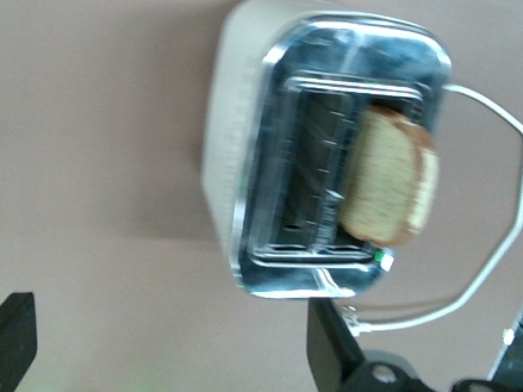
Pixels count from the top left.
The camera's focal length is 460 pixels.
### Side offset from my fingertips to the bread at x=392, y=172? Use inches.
right: 5.9

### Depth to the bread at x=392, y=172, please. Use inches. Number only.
13.5

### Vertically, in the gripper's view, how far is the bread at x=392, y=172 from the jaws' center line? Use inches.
up: 0.5

